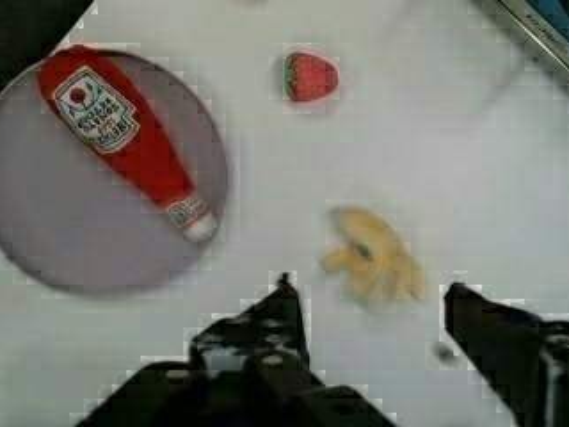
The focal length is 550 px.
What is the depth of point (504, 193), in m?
0.581
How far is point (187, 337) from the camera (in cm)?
56.8
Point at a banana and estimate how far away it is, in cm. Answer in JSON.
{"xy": [376, 258], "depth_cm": 57.8}
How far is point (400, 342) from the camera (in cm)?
57.9
